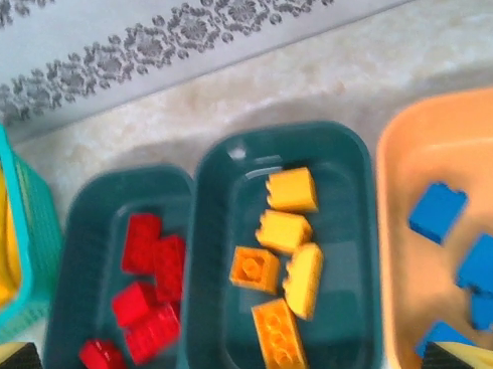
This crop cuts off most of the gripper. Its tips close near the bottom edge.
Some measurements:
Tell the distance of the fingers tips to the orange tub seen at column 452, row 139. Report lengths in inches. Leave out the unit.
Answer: 13.6
